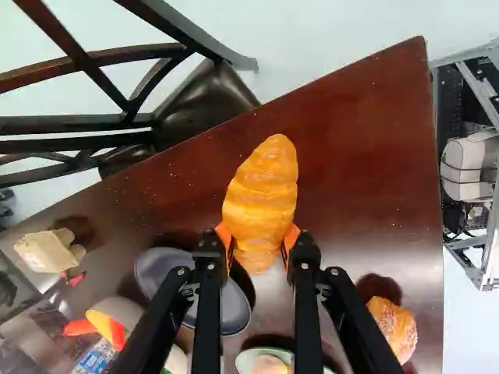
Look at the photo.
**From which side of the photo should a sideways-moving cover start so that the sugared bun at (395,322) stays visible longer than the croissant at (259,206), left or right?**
Left

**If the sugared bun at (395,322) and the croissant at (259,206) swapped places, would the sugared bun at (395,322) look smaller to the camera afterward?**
No

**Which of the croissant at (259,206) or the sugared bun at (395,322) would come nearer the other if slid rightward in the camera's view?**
The croissant

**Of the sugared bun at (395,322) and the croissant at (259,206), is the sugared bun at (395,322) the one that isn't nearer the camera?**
Yes

